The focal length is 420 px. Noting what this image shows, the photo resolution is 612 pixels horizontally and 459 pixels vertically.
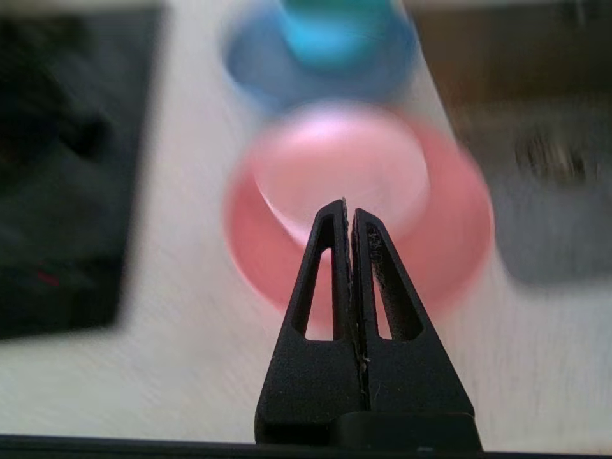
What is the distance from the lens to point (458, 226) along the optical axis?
314 millimetres

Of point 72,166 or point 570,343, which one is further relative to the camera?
point 72,166

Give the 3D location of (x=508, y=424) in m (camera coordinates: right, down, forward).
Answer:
(0.128, 0.123, 0.258)

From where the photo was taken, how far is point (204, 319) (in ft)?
1.003

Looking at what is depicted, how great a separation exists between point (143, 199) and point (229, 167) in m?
0.081

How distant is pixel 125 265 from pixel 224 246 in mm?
81

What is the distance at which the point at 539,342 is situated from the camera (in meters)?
0.284

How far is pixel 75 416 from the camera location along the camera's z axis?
275mm

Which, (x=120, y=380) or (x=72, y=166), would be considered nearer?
(x=120, y=380)

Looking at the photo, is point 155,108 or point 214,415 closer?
point 214,415

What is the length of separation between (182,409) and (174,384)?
1.8 cm

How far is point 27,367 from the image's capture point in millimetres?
293

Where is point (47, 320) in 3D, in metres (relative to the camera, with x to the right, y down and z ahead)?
(-0.197, 0.069, 0.311)

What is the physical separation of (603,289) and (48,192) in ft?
1.534

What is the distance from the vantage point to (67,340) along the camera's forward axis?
11.91 inches

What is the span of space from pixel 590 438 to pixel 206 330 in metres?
0.259

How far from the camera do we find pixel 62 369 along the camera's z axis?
0.955ft

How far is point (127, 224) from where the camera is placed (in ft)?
1.163

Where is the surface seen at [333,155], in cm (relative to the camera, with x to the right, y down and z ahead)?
(2.0, -5.6, 31.4)

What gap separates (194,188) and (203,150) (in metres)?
0.045

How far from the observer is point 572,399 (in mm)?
263
